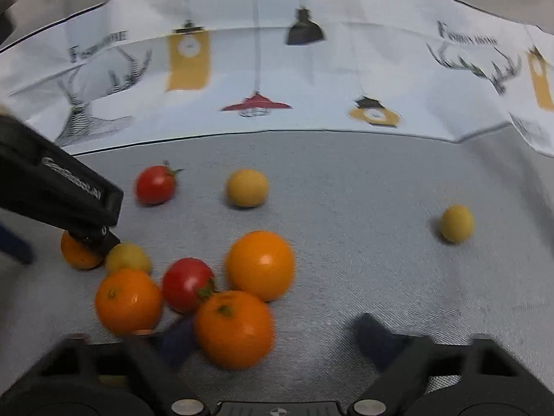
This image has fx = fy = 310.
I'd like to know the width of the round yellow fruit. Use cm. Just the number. 3.0
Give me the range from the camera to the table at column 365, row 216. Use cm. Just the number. 20.9
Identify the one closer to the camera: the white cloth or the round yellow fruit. round yellow fruit
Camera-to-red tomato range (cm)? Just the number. 15.3
